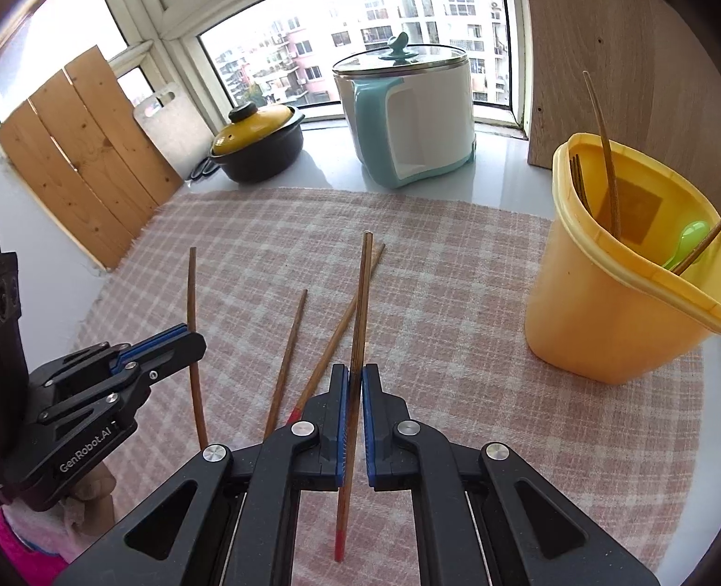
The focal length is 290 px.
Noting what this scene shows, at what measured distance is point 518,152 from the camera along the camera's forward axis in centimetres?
33.5

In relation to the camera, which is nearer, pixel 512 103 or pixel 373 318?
pixel 373 318

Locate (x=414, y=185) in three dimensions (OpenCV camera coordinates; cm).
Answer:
(6.6, -13.1, 32.9)

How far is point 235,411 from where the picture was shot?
0.23m

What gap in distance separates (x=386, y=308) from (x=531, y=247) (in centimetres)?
15.7

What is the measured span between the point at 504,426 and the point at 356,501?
12.0 centimetres

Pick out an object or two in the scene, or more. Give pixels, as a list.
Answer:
- green spoon (688, 243)
- yellow plastic holder (606, 290)

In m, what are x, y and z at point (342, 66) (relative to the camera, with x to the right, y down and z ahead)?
(-0.019, -0.268, 0.261)

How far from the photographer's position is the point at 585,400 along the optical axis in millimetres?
161

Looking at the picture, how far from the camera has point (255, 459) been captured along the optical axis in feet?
0.22

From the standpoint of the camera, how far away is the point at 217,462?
0.06 metres

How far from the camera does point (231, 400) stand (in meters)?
0.23

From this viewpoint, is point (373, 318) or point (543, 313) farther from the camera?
point (373, 318)

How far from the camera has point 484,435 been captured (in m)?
0.17

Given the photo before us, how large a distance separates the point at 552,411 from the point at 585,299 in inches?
4.25

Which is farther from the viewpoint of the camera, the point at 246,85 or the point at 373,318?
the point at 246,85

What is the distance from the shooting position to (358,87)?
0.746 ft

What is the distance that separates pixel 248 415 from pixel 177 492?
19.0cm
